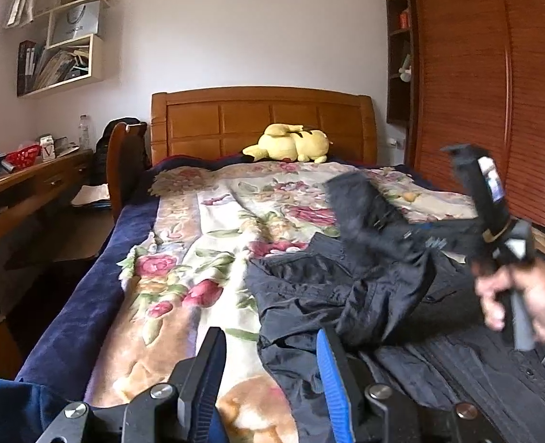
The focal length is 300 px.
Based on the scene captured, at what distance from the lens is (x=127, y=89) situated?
1516 mm

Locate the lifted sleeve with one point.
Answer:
(356, 211)

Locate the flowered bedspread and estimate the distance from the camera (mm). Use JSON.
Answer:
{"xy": [202, 230], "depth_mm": 845}

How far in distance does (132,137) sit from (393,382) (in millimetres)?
1172

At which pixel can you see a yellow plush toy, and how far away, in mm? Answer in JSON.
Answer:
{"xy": [289, 144], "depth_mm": 1534}

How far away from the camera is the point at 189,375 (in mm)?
83

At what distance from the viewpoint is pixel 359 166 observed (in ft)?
5.685

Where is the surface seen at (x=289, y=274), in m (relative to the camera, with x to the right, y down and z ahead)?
(0.032, 0.097, 0.539)

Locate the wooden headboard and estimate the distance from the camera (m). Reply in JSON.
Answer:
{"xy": [260, 115], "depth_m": 1.697}

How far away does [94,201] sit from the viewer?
117.3cm

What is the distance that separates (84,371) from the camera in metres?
0.304

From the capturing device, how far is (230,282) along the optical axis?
554 mm

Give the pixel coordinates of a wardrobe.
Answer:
[543, 110]

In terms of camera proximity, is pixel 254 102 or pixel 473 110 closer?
pixel 473 110

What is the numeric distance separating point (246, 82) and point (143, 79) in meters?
0.629

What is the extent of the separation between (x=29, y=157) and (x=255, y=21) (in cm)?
149.1

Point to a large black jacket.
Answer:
(375,297)

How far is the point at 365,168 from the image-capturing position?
171.9 centimetres

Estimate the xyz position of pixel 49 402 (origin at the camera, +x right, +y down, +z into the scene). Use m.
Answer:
(-0.195, 0.145, 0.164)

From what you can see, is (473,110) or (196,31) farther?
(196,31)

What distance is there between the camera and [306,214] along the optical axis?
0.953m

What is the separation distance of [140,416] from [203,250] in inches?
26.45

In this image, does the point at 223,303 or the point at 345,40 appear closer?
the point at 223,303
